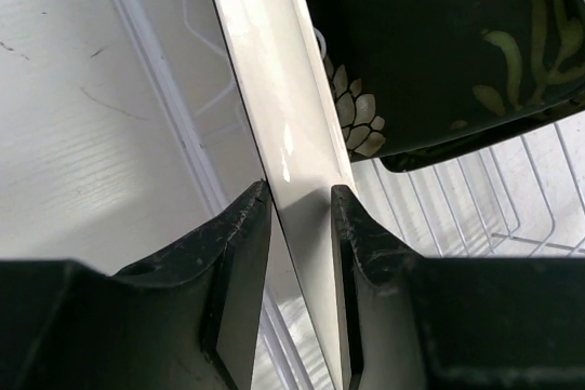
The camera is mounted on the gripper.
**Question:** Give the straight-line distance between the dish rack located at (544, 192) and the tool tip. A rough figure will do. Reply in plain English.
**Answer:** From the end effector fingertips to the dish rack it is 41 centimeters.

